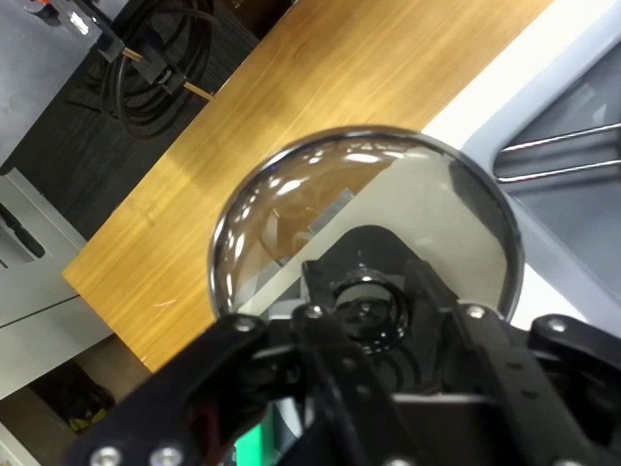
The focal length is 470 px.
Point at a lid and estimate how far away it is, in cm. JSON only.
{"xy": [368, 201], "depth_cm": 18.7}
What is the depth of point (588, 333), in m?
0.116
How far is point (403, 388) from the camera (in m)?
0.175
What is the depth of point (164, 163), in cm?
81.6
